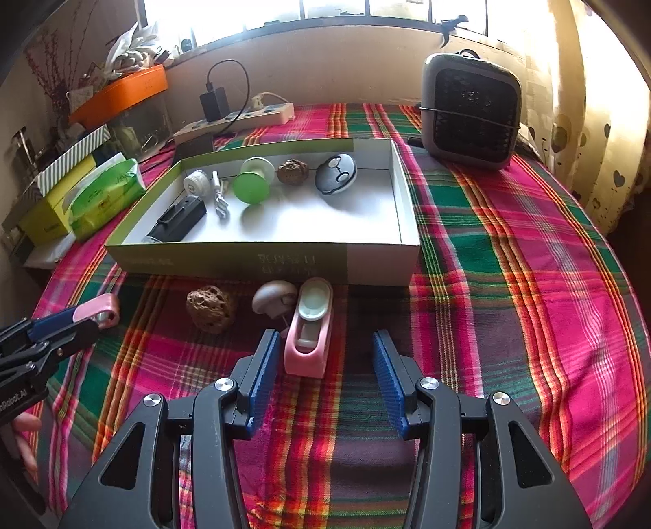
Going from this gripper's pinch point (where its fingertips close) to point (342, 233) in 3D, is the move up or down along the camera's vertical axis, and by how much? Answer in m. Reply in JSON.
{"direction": "up", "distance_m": 0.065}

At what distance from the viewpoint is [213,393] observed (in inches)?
2.76

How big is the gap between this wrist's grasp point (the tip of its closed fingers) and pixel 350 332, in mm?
14

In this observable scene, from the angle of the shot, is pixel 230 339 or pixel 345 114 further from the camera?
pixel 345 114

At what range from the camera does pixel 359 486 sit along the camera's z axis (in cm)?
8.0

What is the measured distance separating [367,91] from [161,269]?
540 mm

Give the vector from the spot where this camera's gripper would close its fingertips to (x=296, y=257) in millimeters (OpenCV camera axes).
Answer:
(-16, -45, 7)

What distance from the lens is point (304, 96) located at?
46.9 cm

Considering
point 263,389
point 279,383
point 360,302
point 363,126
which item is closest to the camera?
point 263,389

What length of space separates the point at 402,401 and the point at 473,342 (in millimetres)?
76

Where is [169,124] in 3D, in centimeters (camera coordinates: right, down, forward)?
(-41.3, -39.7, 48.6)

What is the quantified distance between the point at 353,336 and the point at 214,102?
0.483 meters

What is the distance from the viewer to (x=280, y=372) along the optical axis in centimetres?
12.1

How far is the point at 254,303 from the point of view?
0.127 meters

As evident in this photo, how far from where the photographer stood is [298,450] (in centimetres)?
9.4

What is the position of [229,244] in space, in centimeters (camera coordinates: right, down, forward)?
(-5.3, -1.6, 13.3)

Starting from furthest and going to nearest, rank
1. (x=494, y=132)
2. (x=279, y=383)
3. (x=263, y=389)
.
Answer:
(x=494, y=132) → (x=279, y=383) → (x=263, y=389)

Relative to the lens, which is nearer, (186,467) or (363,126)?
(186,467)

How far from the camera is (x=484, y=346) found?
115mm

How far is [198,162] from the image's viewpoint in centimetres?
24.1

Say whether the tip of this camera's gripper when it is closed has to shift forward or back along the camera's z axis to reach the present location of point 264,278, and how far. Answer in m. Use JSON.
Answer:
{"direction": "forward", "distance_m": 0.025}

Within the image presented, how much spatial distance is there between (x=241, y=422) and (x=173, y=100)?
0.728m

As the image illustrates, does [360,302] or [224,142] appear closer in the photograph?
[360,302]

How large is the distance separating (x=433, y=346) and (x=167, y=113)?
2.437 ft

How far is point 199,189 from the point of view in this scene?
22.3 cm

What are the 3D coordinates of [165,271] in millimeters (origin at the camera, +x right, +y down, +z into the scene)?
(-121, -1, 164)
